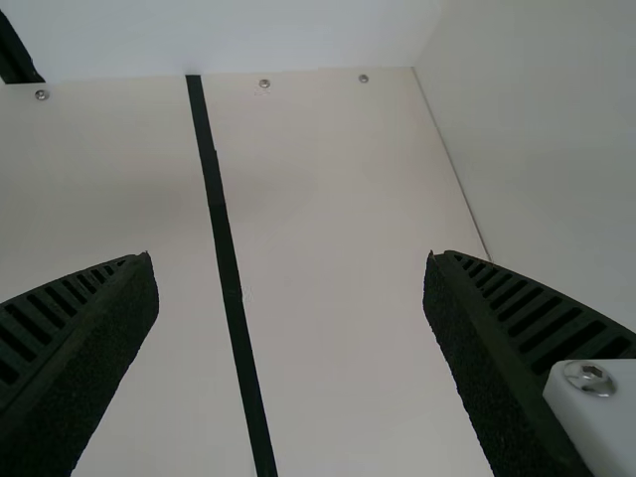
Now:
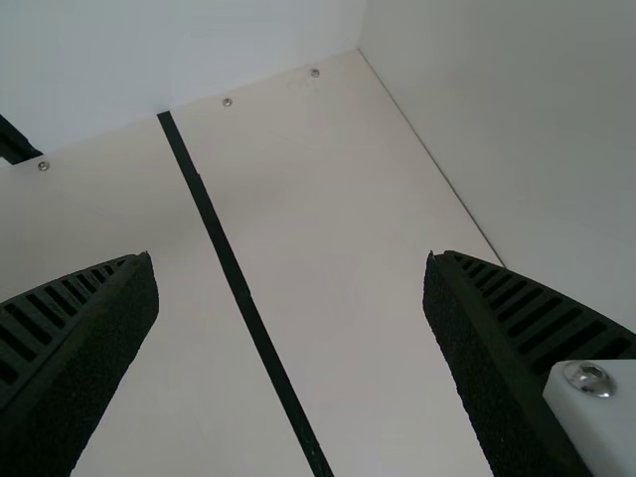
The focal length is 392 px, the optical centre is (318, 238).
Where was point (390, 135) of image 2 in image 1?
[426, 163]
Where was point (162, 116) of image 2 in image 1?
[190, 79]
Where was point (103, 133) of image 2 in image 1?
[121, 79]
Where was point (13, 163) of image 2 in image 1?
[7, 82]
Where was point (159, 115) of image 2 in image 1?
[188, 77]
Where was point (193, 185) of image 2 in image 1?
[206, 160]
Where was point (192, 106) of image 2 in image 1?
[225, 77]
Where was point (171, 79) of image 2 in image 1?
[212, 40]
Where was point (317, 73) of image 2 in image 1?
[365, 78]
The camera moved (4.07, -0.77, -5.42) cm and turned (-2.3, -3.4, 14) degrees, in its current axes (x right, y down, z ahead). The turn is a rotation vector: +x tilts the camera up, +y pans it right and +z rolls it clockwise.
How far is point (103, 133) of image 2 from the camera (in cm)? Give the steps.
In image 1: (121, 79)
Lens distortion: small
Corrected for the turn = (121, 79) rotated by (2.3, 3.4, -14) degrees = (113, 115)
Shift in y = 115 − 133 = -18 px
Pixels from centre = 115 − 238 = -123 px
Depth = (focal length × move down − pixels from centre × move ahead) / shift = (392 × (-0.77) − (-123) × (-5.42)) / (-18) = (-301.84 − 666.66) / (-18) = -968.5 / (-18) = 53.8 cm
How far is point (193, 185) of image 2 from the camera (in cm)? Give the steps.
In image 1: (206, 160)
Lens distortion: small
Corrected for the turn = (206, 160) rotated by (2.3, 3.4, -14) degrees = (213, 172)
Shift in x = 213 − 193 = 20 px
Pixels from centre = 213 − 318 = -105 px
Depth = (focal length × move right − pixels from centre × move ahead) / shift = (392 × 4.07 − (-105) × (-5.42)) / 20 = (1595.44 − 569.1) / 20 = 1026.34 / 20 = 51.3 cm
